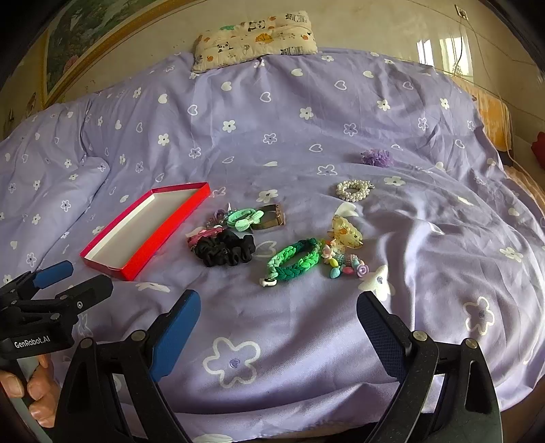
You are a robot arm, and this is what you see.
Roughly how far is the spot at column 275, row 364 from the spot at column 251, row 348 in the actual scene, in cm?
2.2
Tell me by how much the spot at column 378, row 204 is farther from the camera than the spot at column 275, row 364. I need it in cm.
16.9
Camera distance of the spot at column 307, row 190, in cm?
36.7
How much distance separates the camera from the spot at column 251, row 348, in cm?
13.9
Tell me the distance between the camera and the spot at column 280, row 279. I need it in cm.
19.9
